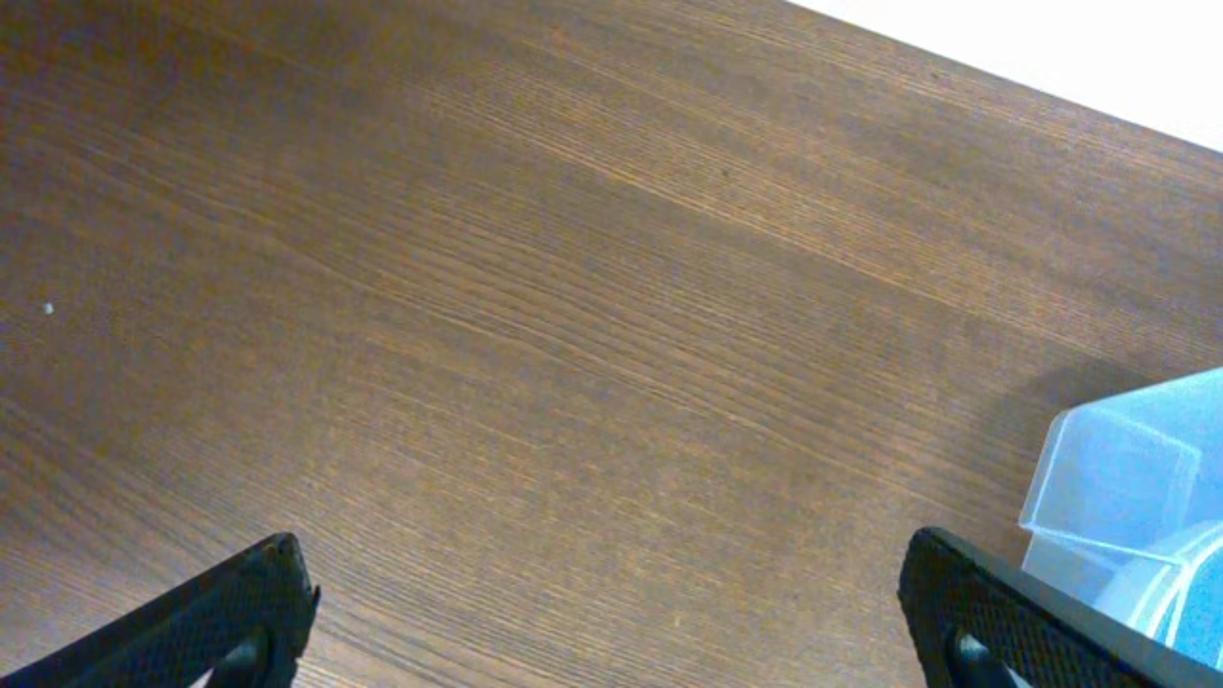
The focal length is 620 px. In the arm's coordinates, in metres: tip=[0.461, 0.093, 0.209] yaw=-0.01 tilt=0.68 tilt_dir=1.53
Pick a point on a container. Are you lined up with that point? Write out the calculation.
Container: pixel (1122, 507)
Spot straight below the gripper: (600, 513)
Error right in the image ≈ 0.260 m
Error up in the image ≈ 0.005 m
Image right, in the arm's axes = (cos(yaw), sin(yaw)) = (cos(-0.01), sin(-0.01)) = (1.000, -0.010)
Image up, in the arm's axes = (-sin(yaw), cos(yaw)) = (0.010, 1.000)
Move = error right × image right + error up × image up = 0.260 × (1.000, -0.010) + 0.005 × (0.010, 1.000) = (0.260, 0.002) m
Target = tip + move = (0.461, 0.093) + (0.260, 0.002) = (0.721, 0.095) m
Distance to move = √(0.260² + 0.002²) = 0.260 m
Lined up (within 0.02 m)? 0.260 ≥ 0.02, so no
